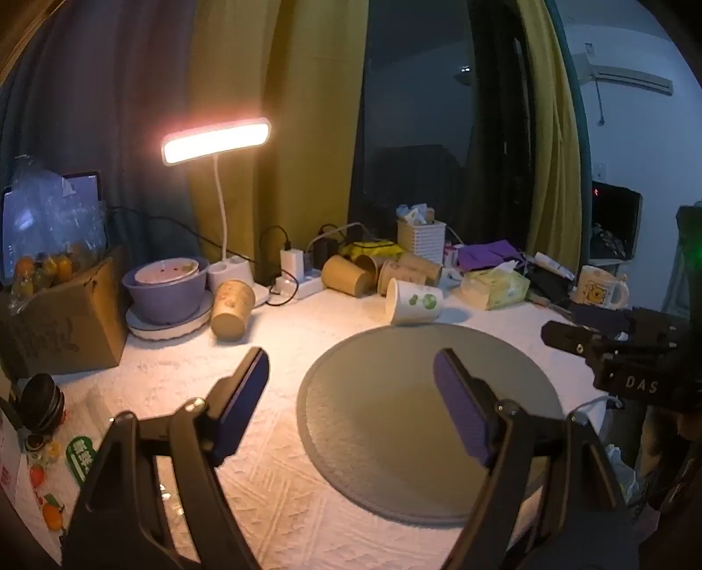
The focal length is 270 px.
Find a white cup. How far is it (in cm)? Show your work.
Position in the image: (408, 301)
Edge pixels: (409, 322), (418, 284)
Apparent span = √((418 − 409)² + (322 − 284)²) = 39 px
True span ≈ 6.1 cm
Depth = focal length × true span ÷ apparent span = 270 × 6.1 ÷ 39 = 42.2 cm
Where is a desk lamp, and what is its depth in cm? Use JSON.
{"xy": [223, 137], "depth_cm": 28.6}
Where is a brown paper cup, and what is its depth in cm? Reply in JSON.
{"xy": [235, 299], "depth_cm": 37.3}
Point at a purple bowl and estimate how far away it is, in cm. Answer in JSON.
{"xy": [162, 303], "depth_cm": 33.5}
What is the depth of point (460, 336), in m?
0.379
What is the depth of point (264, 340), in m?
0.377
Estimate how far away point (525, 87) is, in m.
0.780
